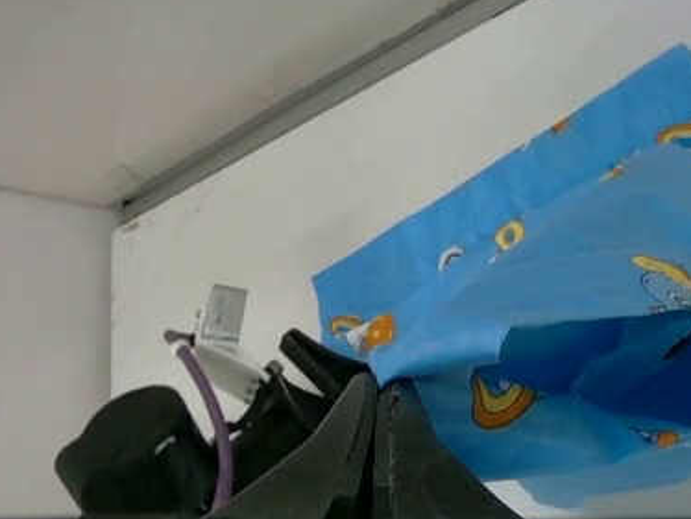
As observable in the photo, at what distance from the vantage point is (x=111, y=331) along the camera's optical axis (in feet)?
3.040

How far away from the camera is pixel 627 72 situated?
18.01 inches

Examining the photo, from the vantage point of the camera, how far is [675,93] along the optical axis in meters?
0.427

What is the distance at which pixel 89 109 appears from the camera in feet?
2.441

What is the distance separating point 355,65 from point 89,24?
22.1cm

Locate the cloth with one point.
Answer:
[629, 303]

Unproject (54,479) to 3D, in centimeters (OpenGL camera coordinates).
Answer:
(-33.6, -25.6, -86.5)

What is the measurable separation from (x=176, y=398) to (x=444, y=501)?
0.330 metres

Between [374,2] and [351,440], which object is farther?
[374,2]

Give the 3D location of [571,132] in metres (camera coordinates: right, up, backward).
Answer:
(0.151, 0.085, -0.477)

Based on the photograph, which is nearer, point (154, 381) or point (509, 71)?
point (509, 71)

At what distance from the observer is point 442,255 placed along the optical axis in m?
0.544

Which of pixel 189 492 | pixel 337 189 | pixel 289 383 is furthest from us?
pixel 337 189

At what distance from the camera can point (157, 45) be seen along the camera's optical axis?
64.6 centimetres

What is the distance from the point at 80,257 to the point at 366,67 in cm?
48.7

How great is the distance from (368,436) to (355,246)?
0.517m

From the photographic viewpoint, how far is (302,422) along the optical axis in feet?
1.452

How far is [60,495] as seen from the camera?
0.864 meters
